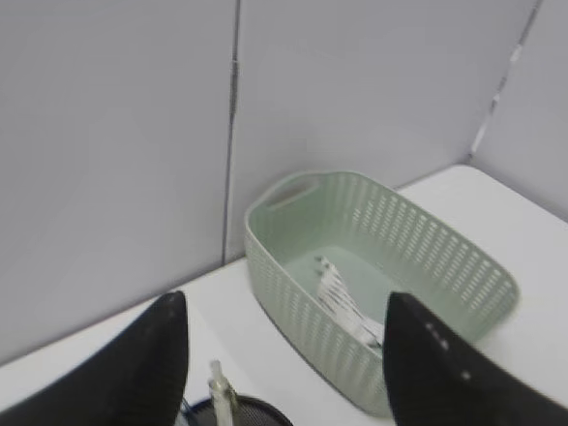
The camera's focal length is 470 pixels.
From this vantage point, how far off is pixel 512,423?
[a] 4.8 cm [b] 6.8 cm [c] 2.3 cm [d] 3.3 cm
b
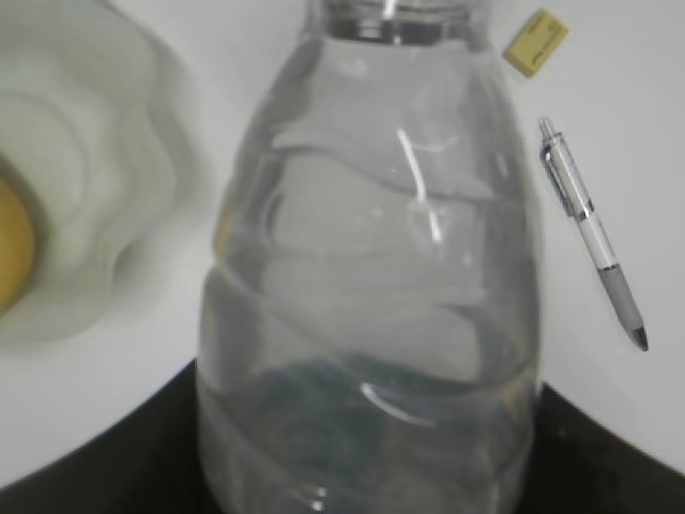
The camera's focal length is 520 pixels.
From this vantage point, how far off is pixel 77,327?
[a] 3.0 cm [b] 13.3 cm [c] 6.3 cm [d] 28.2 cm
d
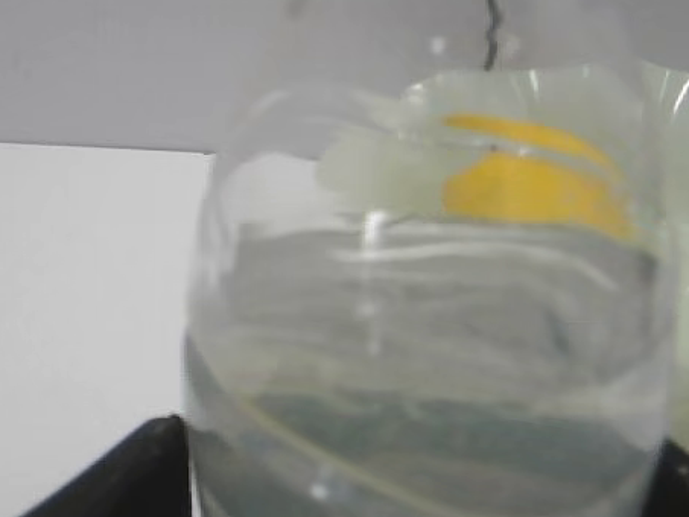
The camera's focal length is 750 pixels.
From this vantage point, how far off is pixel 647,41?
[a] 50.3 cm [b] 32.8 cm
b
